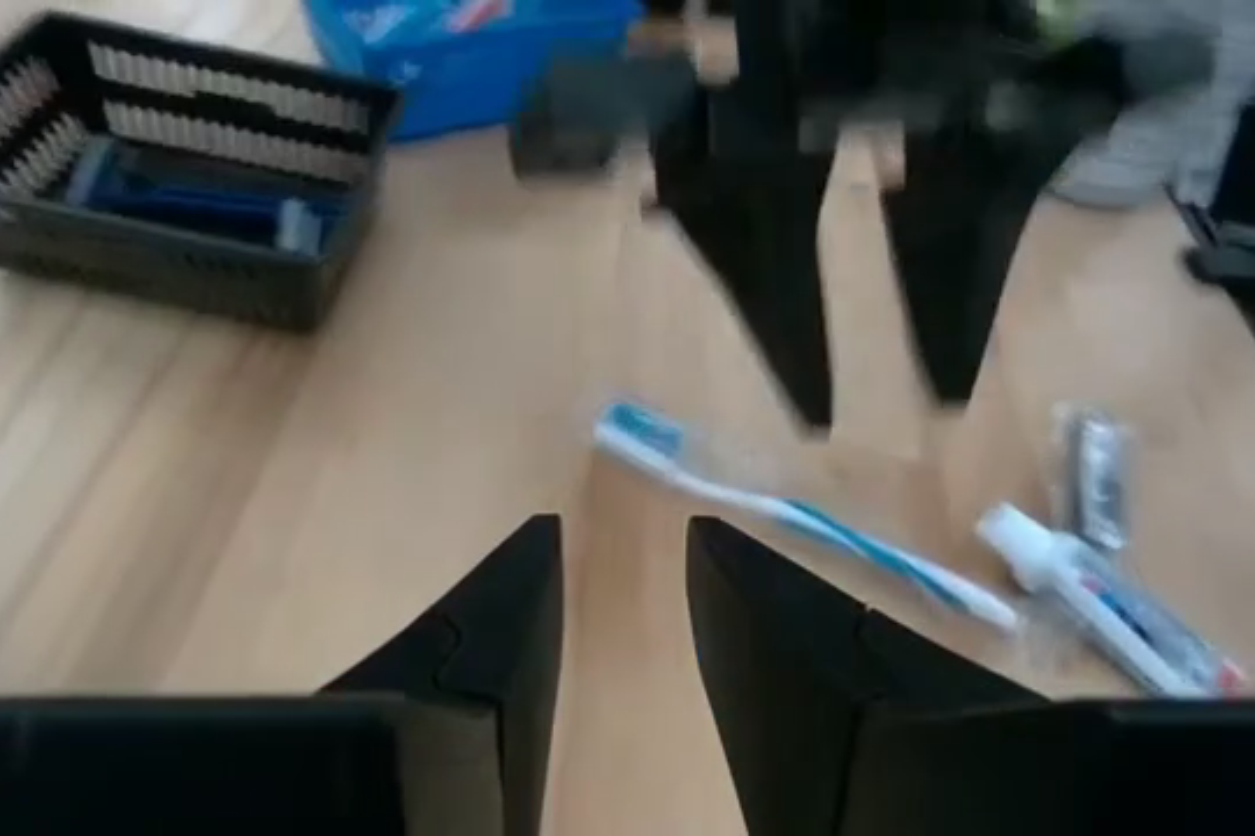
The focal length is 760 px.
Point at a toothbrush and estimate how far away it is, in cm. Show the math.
Pixel: (637, 433)
Opposite edges: (603, 417), (1007, 631)
Apparent span = sqrt((1007 - 603)**2 + (631 - 417)**2) = 457 px
True span ~ 16.1 cm
Depth = focal length * true span / apparent span = 760 * 16.1 / 457 = 26.8 cm
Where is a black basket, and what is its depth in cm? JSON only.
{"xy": [84, 77], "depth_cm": 31.5}
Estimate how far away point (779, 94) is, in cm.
17.0
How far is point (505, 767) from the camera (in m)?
0.06
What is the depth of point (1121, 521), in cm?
28.8
